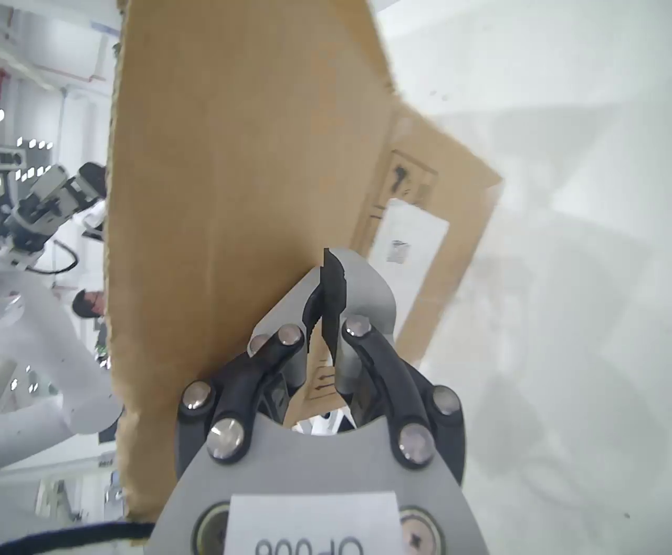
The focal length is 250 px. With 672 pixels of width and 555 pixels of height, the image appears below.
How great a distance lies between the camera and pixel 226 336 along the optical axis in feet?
0.34

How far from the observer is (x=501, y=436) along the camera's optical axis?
209mm

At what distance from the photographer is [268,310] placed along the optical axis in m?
0.12

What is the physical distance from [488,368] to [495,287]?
0.07 m

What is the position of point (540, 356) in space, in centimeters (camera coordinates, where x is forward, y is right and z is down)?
(19.2, 17.2, 7.1)

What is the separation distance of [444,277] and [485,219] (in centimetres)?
6.5

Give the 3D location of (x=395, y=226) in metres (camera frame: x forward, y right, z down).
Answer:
(0.174, 0.047, -0.029)

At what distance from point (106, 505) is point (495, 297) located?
25.190 feet

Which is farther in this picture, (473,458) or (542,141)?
(473,458)

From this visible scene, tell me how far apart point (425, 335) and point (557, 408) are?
11.8 centimetres

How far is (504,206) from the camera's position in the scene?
0.22 metres

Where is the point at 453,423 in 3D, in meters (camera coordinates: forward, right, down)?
(0.062, 0.032, 0.040)

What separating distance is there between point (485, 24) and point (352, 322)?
1.109 feet

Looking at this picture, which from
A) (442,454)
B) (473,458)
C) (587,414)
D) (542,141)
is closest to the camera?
(442,454)

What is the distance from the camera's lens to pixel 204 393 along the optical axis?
68mm

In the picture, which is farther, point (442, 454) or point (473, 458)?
point (473, 458)

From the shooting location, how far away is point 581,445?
16.4cm

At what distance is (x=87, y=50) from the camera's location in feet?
15.08

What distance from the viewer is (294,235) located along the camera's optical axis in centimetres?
11.7

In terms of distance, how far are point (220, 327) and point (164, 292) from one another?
0.084 ft

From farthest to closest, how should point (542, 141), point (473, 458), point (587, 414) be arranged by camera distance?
point (473, 458) → point (542, 141) → point (587, 414)

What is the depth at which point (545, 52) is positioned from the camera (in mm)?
190
